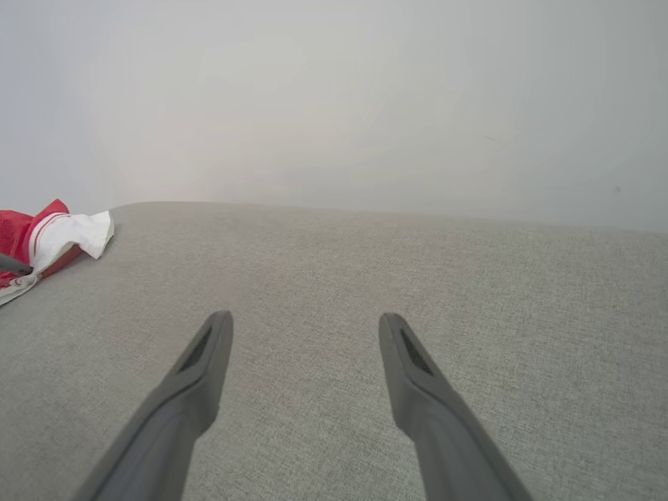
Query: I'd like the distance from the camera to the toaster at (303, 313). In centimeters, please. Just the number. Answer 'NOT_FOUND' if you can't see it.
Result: NOT_FOUND
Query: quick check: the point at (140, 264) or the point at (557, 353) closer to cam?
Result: point at (557, 353)
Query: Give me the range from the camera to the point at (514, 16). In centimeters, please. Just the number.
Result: 42.1
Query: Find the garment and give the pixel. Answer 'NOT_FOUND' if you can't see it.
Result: (47, 236)
